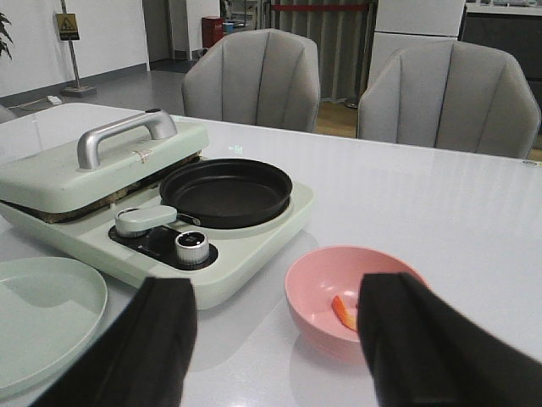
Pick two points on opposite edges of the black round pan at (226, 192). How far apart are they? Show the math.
Physical span ≈ 15.5 cm
Edges: (160, 193), (290, 193)
Span in pixels = 290 - 160 = 130 px
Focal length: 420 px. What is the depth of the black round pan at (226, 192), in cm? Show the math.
Depth = focal length * physical span / span in pixels = 420 * 15.5 / 130 = 50.1 cm
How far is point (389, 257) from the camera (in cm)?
41.5
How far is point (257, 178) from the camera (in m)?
0.573
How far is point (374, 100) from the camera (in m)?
1.200
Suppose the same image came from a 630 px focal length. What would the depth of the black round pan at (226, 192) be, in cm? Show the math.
Depth = focal length * physical span / span in pixels = 630 * 15.5 / 130 = 75.1 cm
